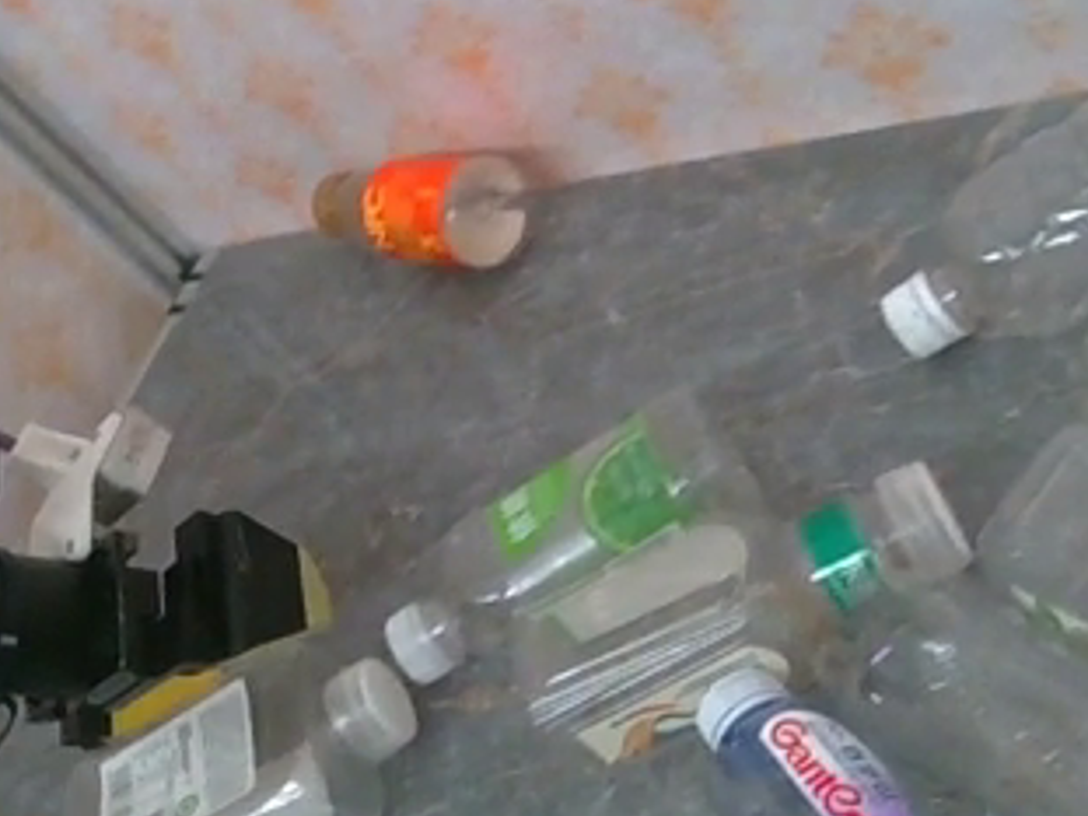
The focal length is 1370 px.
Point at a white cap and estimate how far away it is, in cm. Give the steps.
Pixel: (369, 705)
Edge pixels: (340, 670), (399, 749)
Apparent size = sqrt((399 - 340)**2 + (749 - 670)**2) = 99 px
Real size ~ 4.1 cm
Distance from the camera = focal length * real size / apparent size = 1370 * 4.1 / 99 = 56.7 cm
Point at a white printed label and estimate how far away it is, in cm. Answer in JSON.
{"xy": [176, 775], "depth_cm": 59.0}
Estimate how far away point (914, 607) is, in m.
0.439
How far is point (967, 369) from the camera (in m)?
0.534
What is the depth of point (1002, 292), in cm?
51.1
